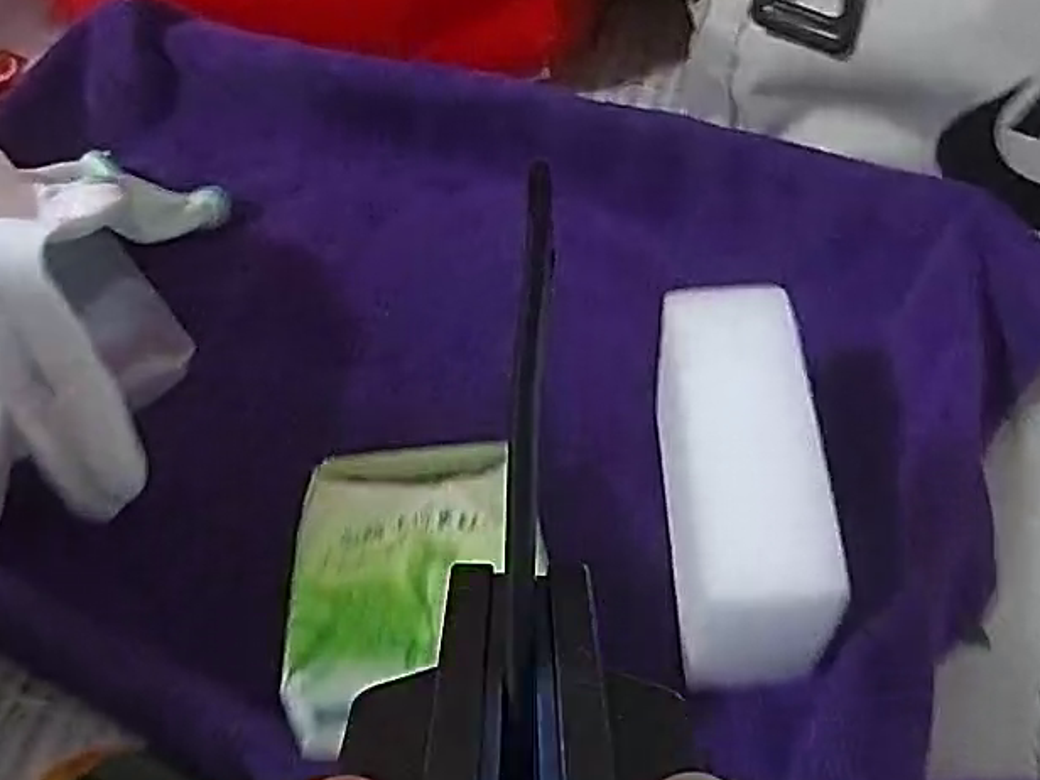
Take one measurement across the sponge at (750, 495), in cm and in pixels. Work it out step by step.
Actual span: about 9.0 cm
Endpoints: (726, 287), (773, 685)
Apparent span = sqrt((773 - 726)^2 + (685 - 287)^2) = 401 px
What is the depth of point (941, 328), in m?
0.26
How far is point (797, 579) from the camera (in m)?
0.19
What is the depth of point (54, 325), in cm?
22.7
